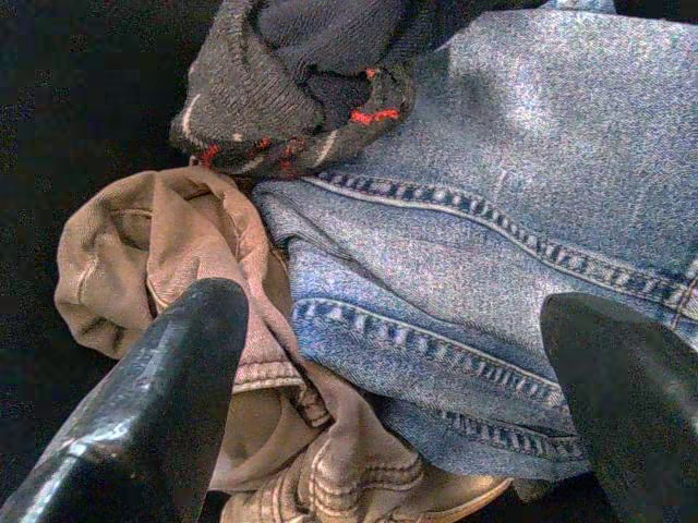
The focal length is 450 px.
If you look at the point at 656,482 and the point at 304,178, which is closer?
the point at 656,482

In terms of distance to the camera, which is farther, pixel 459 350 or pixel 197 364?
pixel 459 350

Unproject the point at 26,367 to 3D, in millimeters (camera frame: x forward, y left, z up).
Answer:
(144, 106, -35)

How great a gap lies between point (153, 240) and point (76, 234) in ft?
0.077

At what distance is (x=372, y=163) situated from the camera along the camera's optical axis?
0.180 metres

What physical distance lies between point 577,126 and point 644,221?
0.042 meters

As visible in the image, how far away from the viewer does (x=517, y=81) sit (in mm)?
174

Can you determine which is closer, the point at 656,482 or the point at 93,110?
the point at 656,482

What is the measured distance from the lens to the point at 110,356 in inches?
6.13

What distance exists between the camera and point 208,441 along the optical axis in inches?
2.99

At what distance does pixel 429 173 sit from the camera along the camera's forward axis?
0.176 meters

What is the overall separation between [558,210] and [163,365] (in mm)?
155

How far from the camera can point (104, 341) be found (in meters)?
0.150

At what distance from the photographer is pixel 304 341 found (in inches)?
5.53

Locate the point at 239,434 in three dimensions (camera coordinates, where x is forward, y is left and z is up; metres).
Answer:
(0.141, 0.036, -0.055)

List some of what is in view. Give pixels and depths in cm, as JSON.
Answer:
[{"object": "dark sock", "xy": [285, 76], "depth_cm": 14.5}, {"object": "tan garment", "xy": [163, 263], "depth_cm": 15.3}]

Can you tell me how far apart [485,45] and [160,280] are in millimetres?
155

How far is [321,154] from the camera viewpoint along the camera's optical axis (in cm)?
17.0
